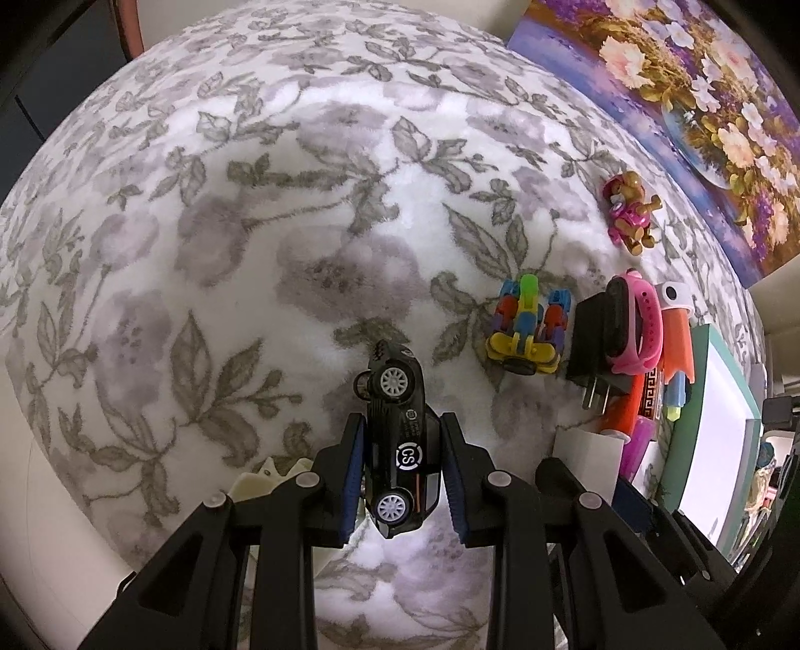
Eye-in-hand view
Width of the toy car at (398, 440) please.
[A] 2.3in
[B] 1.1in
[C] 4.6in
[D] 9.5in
B
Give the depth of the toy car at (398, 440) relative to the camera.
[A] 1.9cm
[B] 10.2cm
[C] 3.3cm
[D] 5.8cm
B
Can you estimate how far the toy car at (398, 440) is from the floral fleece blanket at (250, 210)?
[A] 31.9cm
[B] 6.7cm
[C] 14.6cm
C
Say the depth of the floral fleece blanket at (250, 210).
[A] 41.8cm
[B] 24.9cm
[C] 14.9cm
C
